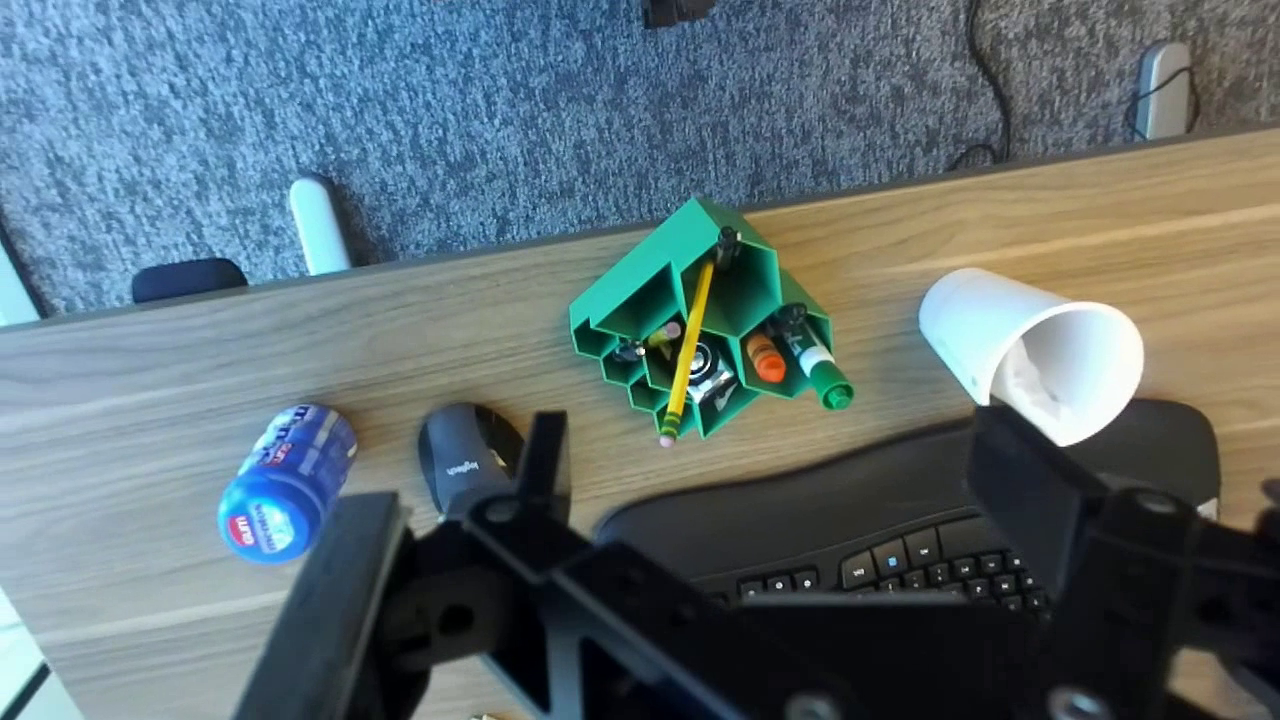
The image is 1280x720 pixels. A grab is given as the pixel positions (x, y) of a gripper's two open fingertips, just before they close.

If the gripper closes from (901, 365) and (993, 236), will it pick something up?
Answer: No

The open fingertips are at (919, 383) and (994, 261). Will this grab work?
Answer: No

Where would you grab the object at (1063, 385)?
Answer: [[995, 398], [1101, 279]]

